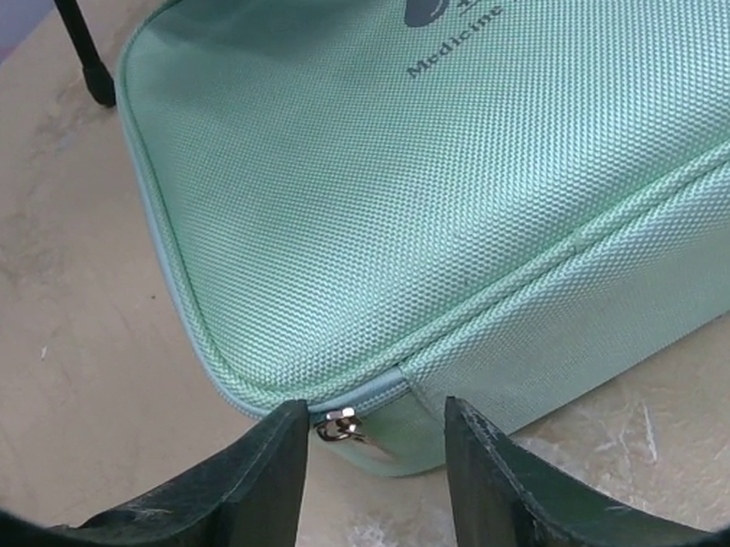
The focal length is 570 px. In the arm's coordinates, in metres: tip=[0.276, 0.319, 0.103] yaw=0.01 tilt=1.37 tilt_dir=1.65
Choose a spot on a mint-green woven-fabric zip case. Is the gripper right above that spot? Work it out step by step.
Mint-green woven-fabric zip case: at (421, 196)
Spot straight below the gripper: (379, 419)
Gap right in the picture ≈ 0.020 m
Gap up in the picture ≈ 0.056 m
Picture right, in the arm's axes = (cos(yaw), sin(yaw)) = (cos(0.01), sin(0.01)) = (1.000, 0.010)
Picture up, in the arm's axes = (-sin(yaw), cos(yaw)) = (-0.010, 1.000)
Move = gap right × picture right + gap up × picture up = 0.020 × (1.000, 0.010) + 0.056 × (-0.010, 1.000) = (0.019, 0.056) m
Goal = tip + move = (0.276, 0.319) + (0.019, 0.056) = (0.295, 0.375) m
Distance to move = √(0.019² + 0.056²) = 0.059 m
Lined up (within 0.02 m)? 0.059 ≥ 0.02, so no
